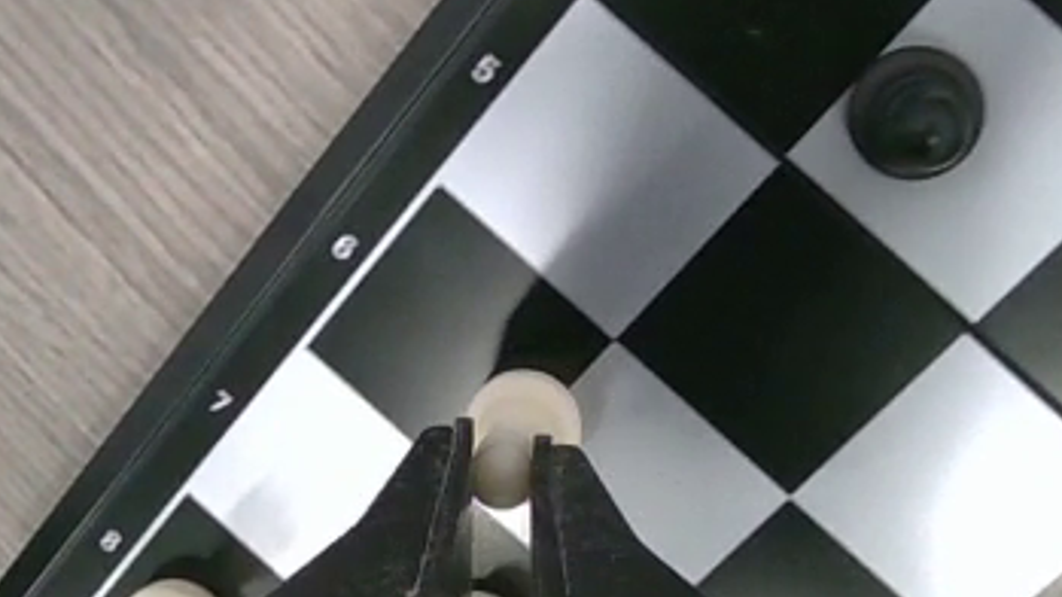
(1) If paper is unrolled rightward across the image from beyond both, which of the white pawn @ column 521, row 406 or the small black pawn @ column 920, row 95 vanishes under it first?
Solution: the white pawn
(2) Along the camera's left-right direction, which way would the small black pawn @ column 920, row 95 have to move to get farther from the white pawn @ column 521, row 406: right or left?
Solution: right
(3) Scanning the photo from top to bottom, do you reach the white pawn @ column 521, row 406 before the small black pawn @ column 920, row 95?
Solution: no
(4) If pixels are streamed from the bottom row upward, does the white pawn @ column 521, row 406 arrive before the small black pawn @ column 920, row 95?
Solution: yes
